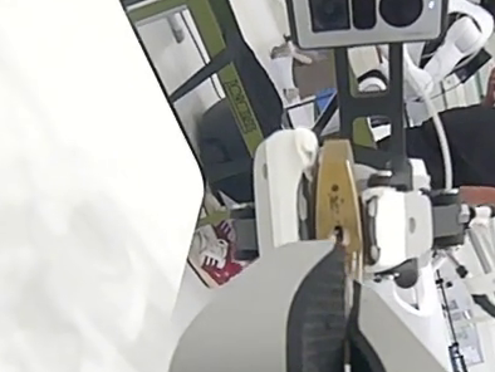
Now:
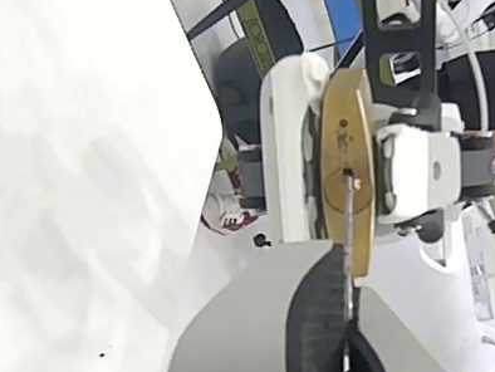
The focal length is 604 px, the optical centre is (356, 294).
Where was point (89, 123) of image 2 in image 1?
[75, 188]
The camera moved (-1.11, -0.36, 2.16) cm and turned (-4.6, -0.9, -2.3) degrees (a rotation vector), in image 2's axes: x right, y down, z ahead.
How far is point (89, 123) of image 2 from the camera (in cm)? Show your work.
In image 1: (75, 188)
Lens distortion: small
Corrected for the turn = (75, 188) rotated by (4.6, 0.9, 2.3) degrees = (87, 127)
Disparity in y = 127 - 123 = 4 px, too small to triangulate
Estimated depth ≈ 37.7 cm
